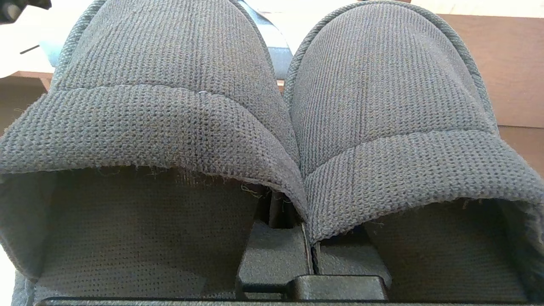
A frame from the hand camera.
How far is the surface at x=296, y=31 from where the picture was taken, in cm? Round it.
About 61cm.
